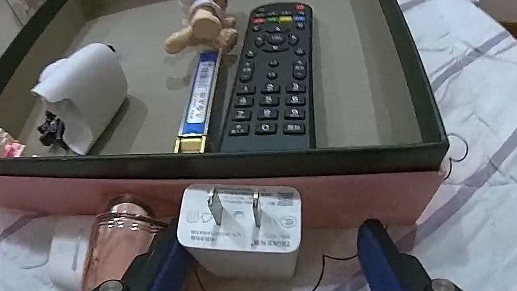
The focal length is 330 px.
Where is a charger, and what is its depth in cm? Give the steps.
Location: (240, 239)
Edge pixels: (177, 230), (301, 233)
Apparent span = √((301 - 177)² + (233 - 230)²) = 124 px
Actual span ≈ 4.0 cm
Depth = focal length × actual span / apparent span = 330 × 4.0 / 124 = 10.6 cm
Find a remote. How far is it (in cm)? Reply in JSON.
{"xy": [275, 78], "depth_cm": 17.2}
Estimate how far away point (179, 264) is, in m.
0.096
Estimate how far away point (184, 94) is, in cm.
19.8
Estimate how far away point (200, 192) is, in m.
0.107
